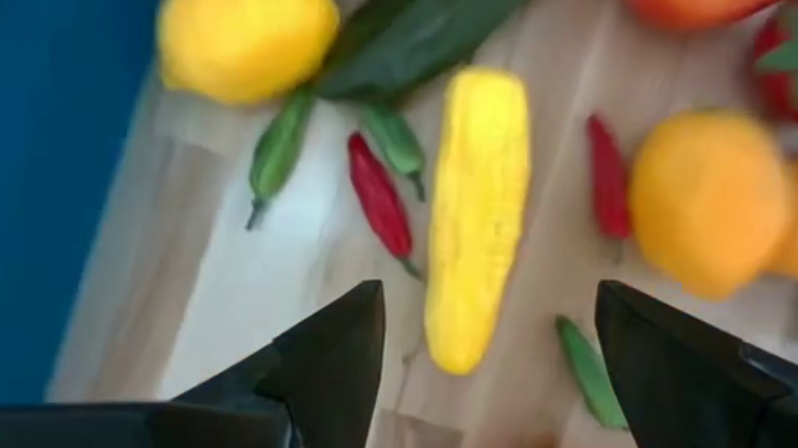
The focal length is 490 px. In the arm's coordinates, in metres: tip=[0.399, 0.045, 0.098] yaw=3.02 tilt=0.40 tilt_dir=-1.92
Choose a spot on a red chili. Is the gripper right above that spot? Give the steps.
Red chili: pixel (385, 213)
Spot straight below the gripper: (454, 278)
Error right in the image ≈ -0.027 m
Error up in the image ≈ 0.026 m
Image right, in the arm's axes = (cos(yaw), sin(yaw)) = (cos(3.02), sin(3.02)) = (-0.993, 0.121)
Image up, in the arm's axes = (-sin(yaw), cos(yaw)) = (-0.121, -0.993)
Move = error right * image right + error up * image up = -0.027 * (-0.993, 0.121) + 0.026 * (-0.121, -0.993) = (0.024, -0.029) m
Goal = tip + move = (0.399, 0.045) + (0.024, -0.029) = (0.423, 0.016) m
Distance to move = sqrt(0.024^2 + (-0.029)^2) = 0.038 m
Lined up (within 0.02 m)? 0.038 >= 0.02, so no
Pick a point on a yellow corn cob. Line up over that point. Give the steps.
Yellow corn cob: pixel (481, 160)
Spot straight below the gripper: (454, 278)
Error right in the image ≈ 0.009 m
Error up in the image ≈ 0.044 m
Image right, in the arm's axes = (cos(yaw), sin(yaw)) = (cos(3.02), sin(3.02)) = (-0.993, 0.121)
Image up, in the arm's axes = (-sin(yaw), cos(yaw)) = (-0.121, -0.993)
Move = error right * image right + error up * image up = 0.009 * (-0.993, 0.121) + 0.044 * (-0.121, -0.993) = (-0.014, -0.043) m
Goal = tip + move = (0.399, 0.045) + (-0.014, -0.043) = (0.385, 0.002) m
Distance to move = sqrt((-0.014)^2 + (-0.043)^2) = 0.045 m
Lined up already (within 0.02 m)? 0.045 >= 0.02, so no
